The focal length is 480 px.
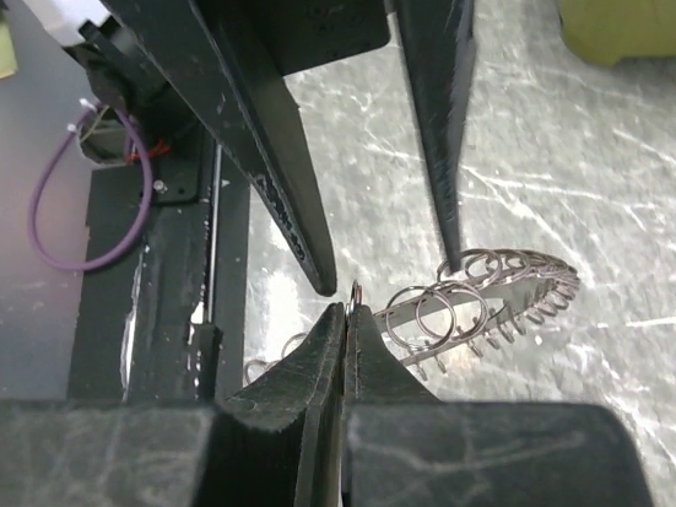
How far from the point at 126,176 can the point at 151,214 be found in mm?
53

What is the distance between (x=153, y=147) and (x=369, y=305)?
27.6cm

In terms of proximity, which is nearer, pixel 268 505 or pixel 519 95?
pixel 268 505

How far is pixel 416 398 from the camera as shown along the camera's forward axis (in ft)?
0.26

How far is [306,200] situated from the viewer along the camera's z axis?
0.14 m

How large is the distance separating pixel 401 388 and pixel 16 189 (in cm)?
56.4

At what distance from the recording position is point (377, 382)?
0.281 feet

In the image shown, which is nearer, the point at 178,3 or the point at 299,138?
the point at 178,3

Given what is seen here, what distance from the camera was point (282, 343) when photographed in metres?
0.43

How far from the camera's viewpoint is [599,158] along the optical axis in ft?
1.49

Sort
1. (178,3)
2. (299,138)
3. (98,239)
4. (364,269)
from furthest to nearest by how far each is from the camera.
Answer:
(98,239) → (364,269) → (299,138) → (178,3)

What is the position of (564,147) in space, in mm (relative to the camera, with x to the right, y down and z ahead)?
(224, -104, 462)

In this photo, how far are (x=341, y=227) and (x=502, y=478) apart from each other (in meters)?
0.43

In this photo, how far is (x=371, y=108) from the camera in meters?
0.51

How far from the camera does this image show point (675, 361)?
380mm

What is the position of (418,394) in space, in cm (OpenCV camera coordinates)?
(1.4, 2.4, 8.0)

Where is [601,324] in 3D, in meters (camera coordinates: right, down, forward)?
(0.225, 0.061, 0.398)

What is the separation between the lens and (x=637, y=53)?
0.46 meters

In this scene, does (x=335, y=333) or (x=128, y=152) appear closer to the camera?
(x=335, y=333)

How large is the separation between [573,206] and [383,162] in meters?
0.19

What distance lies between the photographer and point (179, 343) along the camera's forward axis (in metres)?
0.44

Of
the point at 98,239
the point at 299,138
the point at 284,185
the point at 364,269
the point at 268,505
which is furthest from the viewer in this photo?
the point at 98,239

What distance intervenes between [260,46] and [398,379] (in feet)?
0.32
